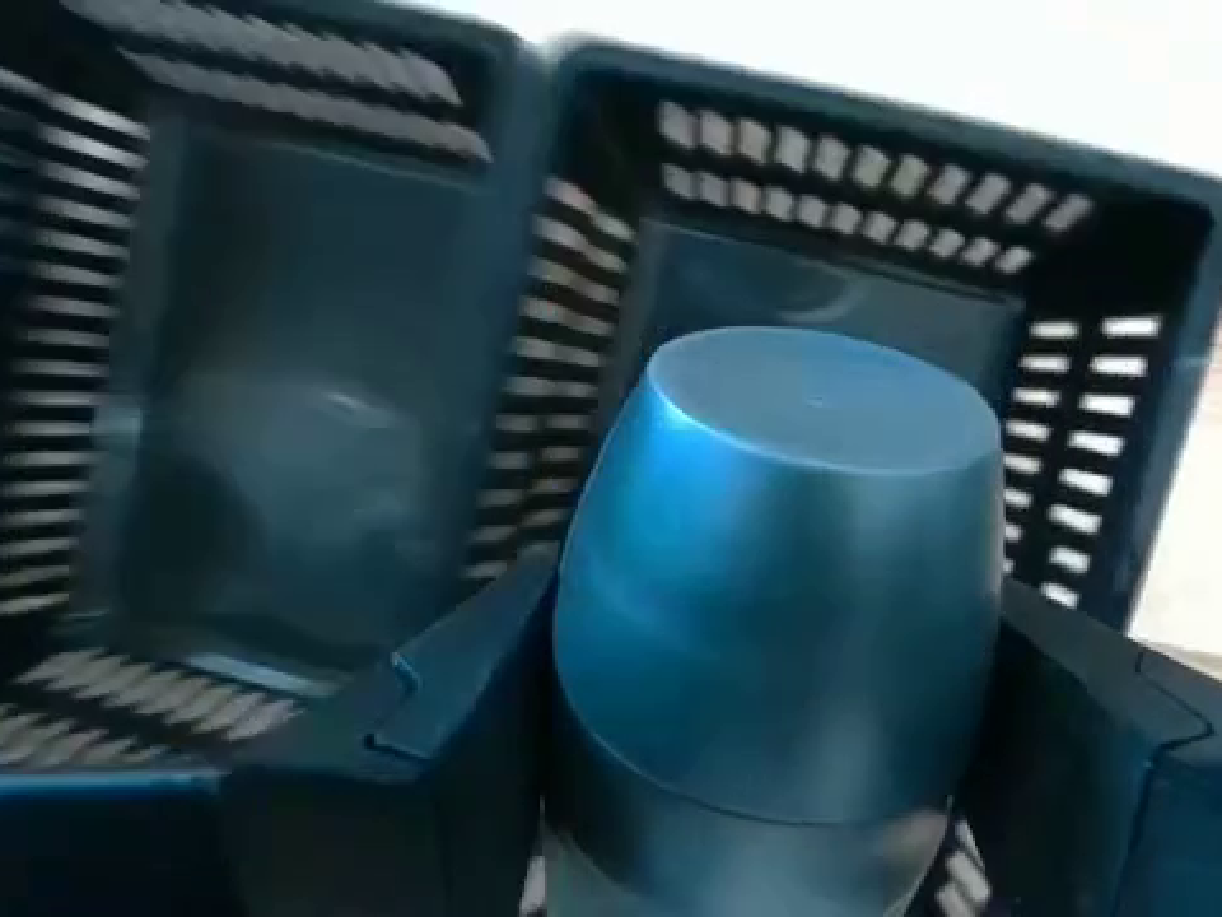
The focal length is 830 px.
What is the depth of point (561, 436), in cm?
17.3
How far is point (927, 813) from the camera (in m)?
0.08
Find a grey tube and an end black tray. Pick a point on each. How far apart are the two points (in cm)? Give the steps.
Grey tube: pixel (780, 599), depth ≈ 6.9 cm
End black tray: pixel (1139, 284), depth ≈ 14.3 cm
Gap in the image plane ≈ 8.3 cm
Depth gap = 14.3 - 6.9 = 7.4 cm
Straight-line distance = sqrt(gap in the image plane^2 + depth gap^2) = sqrt(8.3^2 + 7.4^2) = 11.1 cm
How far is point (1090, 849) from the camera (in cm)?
6.8
